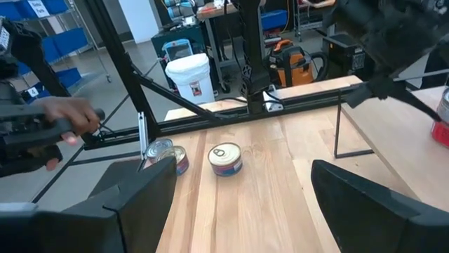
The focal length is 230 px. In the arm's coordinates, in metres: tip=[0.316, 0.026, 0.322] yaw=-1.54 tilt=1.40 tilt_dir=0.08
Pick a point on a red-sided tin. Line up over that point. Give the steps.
Red-sided tin: at (440, 127)
Going straight down, the gripper lands: below the picture
Error right in the picture ~ 0.257 m
Error up in the picture ~ 0.186 m
Picture right, in the arm's axes = (cos(yaw), sin(yaw)) = (cos(-1.54), sin(-1.54)) = (0.031, -1.000)
Picture up, in the arm's axes = (-sin(yaw), cos(yaw)) = (1.000, 0.031)
Move = error right * picture right + error up * picture up = 0.257 * (0.031, -1.000) + 0.186 * (1.000, 0.031) = (0.194, -0.251) m
Target = tip + move = (0.316, 0.026) + (0.194, -0.251) = (0.510, -0.225) m
Length of the move = sqrt(0.194**2 + (-0.251)**2) = 0.317 m
Already lined up (within 0.02 m)? 0.317 >= 0.02, so no
